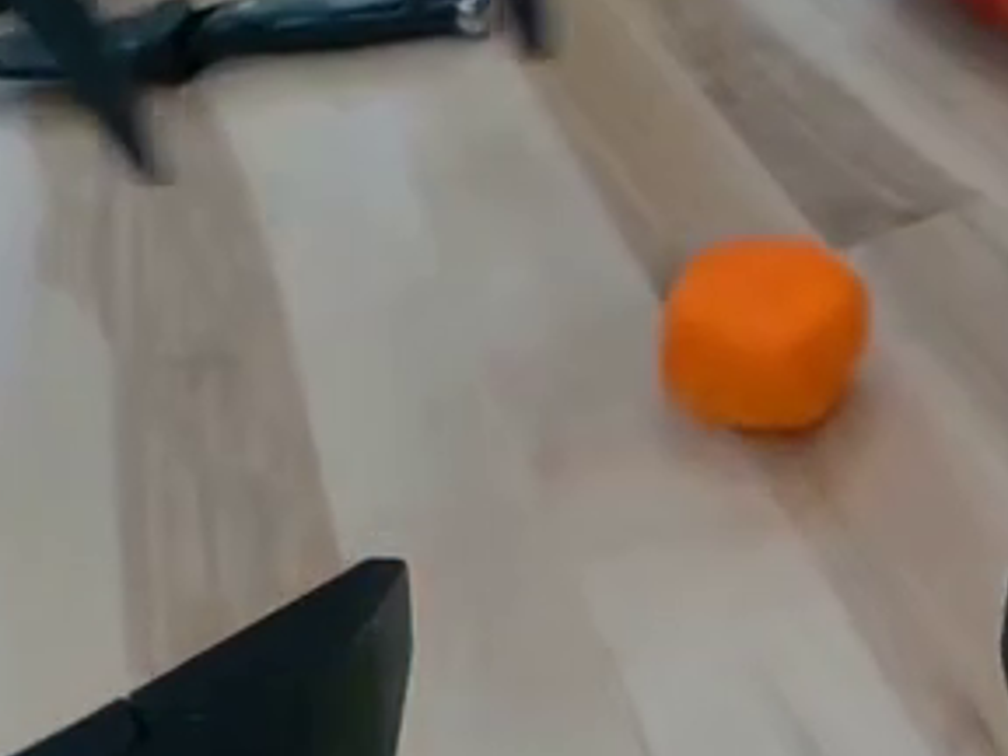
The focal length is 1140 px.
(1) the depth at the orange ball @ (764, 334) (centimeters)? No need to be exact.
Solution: 22 cm
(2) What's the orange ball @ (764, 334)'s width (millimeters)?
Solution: 41 mm
